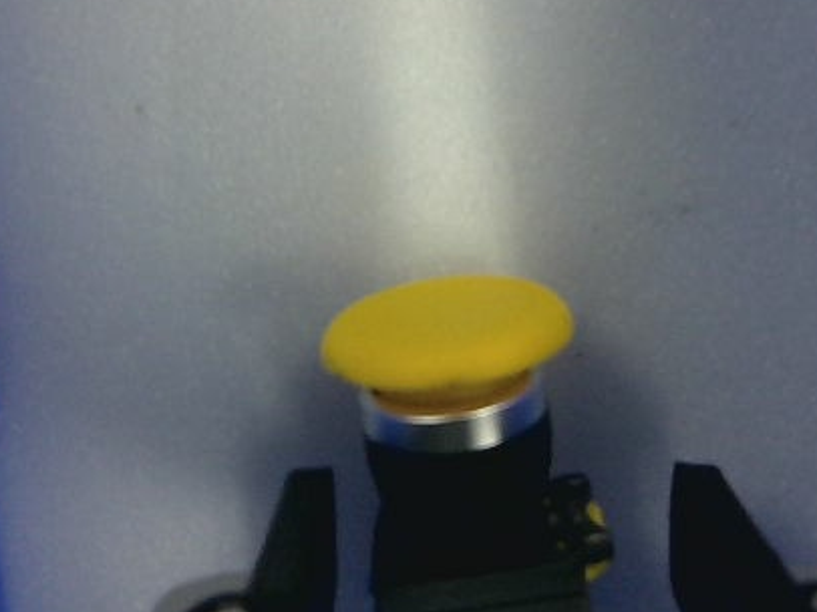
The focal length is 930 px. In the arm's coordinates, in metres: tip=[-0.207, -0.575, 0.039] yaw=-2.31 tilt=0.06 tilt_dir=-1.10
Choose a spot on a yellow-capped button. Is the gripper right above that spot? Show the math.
Yellow-capped button: at (443, 339)
Going straight down, the gripper lands at: (503, 522)
Error right in the picture ≈ -0.010 m
Error up in the picture ≈ 0.036 m
Picture right, in the arm's axes = (cos(yaw), sin(yaw)) = (cos(-2.31), sin(-2.31)) = (-0.674, -0.739)
Picture up, in the arm's axes = (-sin(yaw), cos(yaw)) = (0.739, -0.674)
Move = error right × picture right + error up × picture up = -0.010 × (-0.674, -0.739) + 0.036 × (0.739, -0.674) = (0.033, -0.017) m
Target = tip + move = (-0.207, -0.575) + (0.033, -0.017) = (-0.174, -0.592) m
Length of the move = √(0.033² + (-0.017)²) = 0.037 m
Lined up (within 0.02 m)? 0.037 ≥ 0.02, so no
